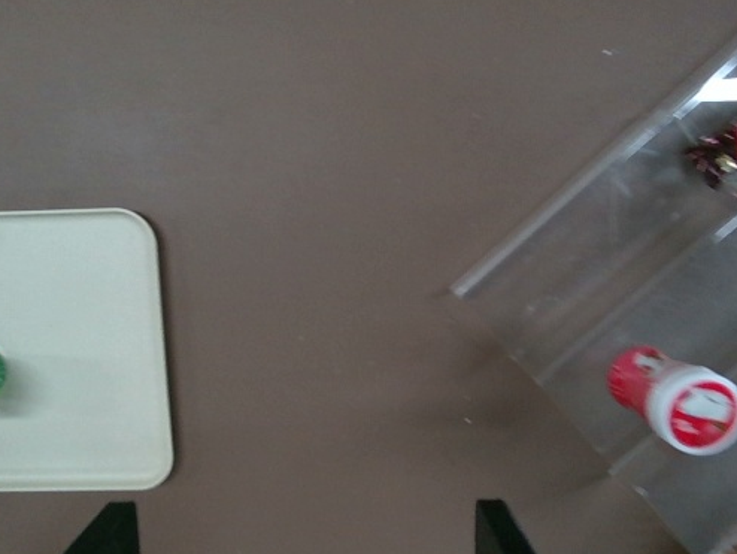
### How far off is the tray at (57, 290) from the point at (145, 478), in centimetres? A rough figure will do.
Approximately 20 centimetres.

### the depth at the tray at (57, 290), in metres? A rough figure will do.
Approximately 0.52 metres.

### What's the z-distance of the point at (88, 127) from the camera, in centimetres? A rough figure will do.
Approximately 51 centimetres.

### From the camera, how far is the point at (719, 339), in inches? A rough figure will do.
Approximately 21 inches.

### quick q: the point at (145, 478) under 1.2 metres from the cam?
Yes.

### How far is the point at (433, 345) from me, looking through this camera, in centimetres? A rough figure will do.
Approximately 53 centimetres.

